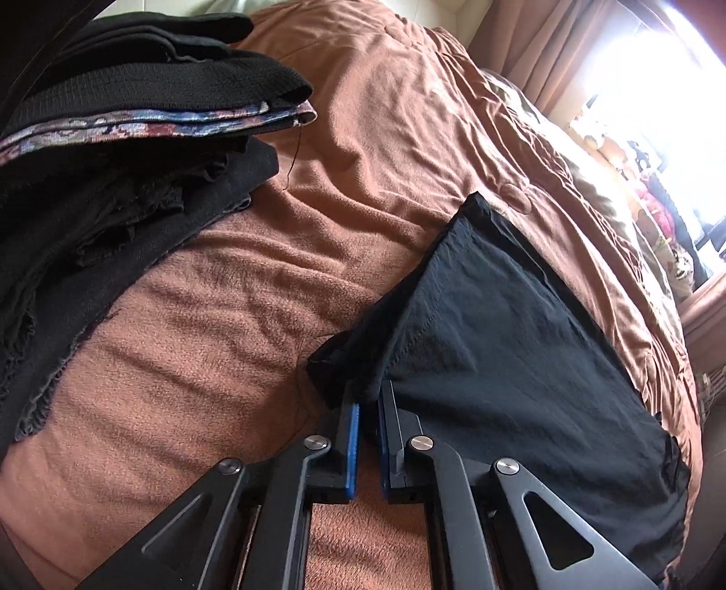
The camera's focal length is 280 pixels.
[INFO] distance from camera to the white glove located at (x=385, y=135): White glove not visible
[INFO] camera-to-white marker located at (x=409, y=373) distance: Not found
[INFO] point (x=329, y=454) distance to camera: 7.2 cm
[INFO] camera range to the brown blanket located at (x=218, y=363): 12.2 cm
